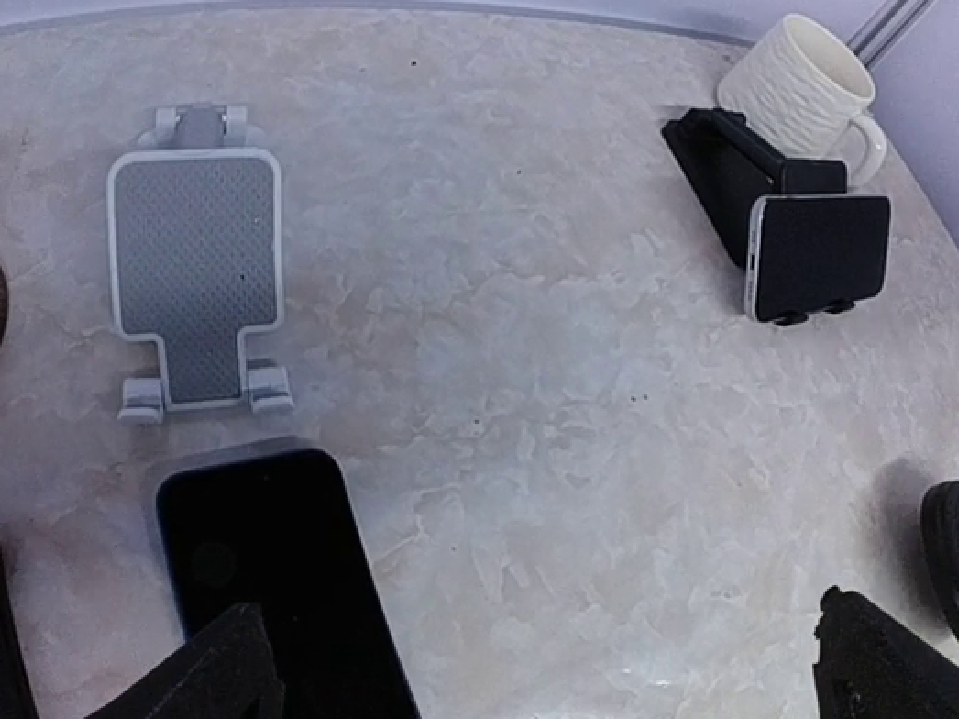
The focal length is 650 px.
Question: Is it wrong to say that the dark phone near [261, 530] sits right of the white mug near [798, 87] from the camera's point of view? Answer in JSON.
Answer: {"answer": "yes"}

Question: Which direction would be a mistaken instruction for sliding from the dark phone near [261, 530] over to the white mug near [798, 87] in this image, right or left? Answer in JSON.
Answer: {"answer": "left"}

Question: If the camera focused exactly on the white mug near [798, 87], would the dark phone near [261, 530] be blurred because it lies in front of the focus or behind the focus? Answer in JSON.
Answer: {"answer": "in front of the focus"}

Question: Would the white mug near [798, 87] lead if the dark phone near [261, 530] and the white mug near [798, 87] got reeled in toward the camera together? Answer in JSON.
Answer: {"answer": "no"}

